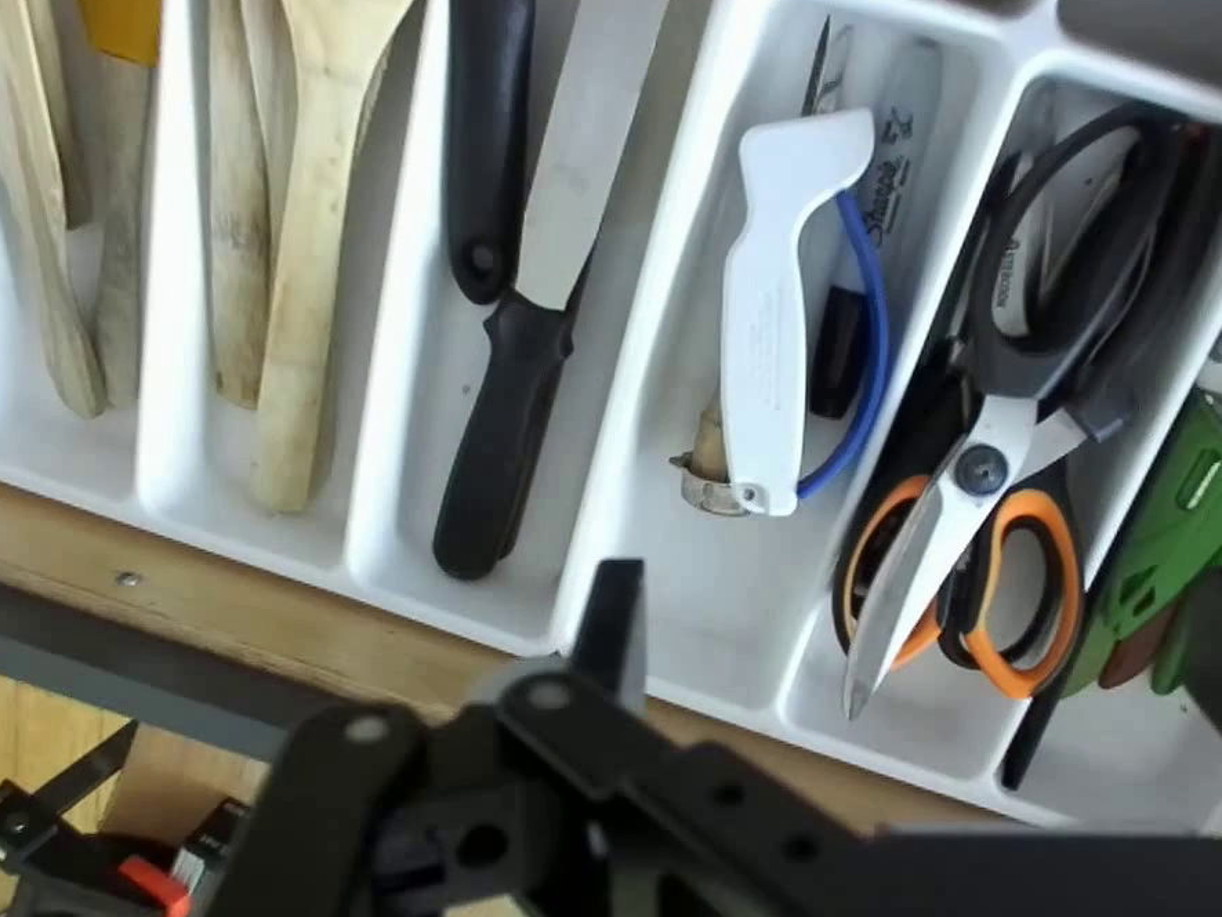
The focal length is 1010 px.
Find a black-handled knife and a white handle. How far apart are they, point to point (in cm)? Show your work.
Black-handled knife: pixel (496, 209), depth ≈ 37.5 cm
White handle: pixel (802, 158), depth ≈ 35.1 cm
Difference across the image ≈ 11.2 cm
Depth difference = 37.5 - 35.1 = 2.4 cm
Straight-line distance = √(difference across the image² + depth difference²) = √(11.2² + 2.4²) = 11.5 cm
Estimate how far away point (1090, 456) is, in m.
0.37
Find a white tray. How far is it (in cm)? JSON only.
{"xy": [1134, 768], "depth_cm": 44.4}
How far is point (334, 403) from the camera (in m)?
0.42
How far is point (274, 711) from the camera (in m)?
0.38
